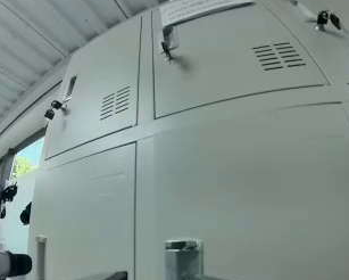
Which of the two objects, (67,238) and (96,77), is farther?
(96,77)

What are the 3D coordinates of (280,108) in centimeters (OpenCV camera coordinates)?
(13.3, -4.5, 21.3)

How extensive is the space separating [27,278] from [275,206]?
0.47 m

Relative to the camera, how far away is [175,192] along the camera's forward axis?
0.662 ft

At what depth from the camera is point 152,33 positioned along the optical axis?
41.5 cm

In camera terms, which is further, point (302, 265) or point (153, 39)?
point (153, 39)

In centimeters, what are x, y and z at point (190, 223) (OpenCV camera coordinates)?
(2.0, 9.2, 17.7)

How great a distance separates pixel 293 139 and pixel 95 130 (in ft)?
1.03

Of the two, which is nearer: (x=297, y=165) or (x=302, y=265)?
(x=302, y=265)

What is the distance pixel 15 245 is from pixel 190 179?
7.669ft

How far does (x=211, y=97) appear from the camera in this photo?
0.837ft

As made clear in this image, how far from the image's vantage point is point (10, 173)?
194.8 centimetres

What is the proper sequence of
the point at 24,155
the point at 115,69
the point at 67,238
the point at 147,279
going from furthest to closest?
1. the point at 24,155
2. the point at 115,69
3. the point at 67,238
4. the point at 147,279

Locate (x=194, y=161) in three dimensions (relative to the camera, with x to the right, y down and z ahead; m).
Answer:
(0.024, 0.025, 0.215)

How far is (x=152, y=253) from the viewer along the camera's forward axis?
0.562 ft

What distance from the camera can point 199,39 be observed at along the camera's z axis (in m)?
0.34

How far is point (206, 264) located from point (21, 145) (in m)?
3.02

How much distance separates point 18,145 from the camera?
2088 mm

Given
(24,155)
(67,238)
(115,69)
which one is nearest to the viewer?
(67,238)

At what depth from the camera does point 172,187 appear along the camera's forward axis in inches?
8.14

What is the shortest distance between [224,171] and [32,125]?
247.6cm

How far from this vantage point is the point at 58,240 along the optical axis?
224mm

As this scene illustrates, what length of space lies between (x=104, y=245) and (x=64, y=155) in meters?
0.22
